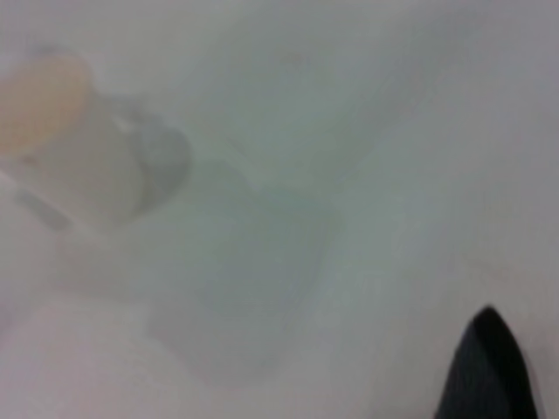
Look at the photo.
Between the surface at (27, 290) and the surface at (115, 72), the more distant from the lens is the surface at (115, 72).
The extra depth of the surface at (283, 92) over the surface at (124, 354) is 7.5 cm.
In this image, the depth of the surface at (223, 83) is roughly 38.0 cm.
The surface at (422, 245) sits 27.3 cm from the camera.
